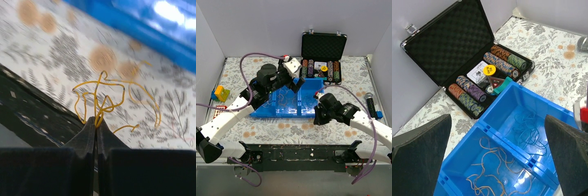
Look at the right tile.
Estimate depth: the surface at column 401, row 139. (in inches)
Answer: Close to 3.5 in.
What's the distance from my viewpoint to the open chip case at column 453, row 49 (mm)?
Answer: 586 mm or so.
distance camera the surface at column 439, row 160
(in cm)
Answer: The depth is 12.5 cm.
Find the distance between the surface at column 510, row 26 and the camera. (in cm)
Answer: 76.1 cm or so.
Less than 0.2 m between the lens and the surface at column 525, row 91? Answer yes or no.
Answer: no
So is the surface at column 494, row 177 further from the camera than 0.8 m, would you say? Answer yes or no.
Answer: no
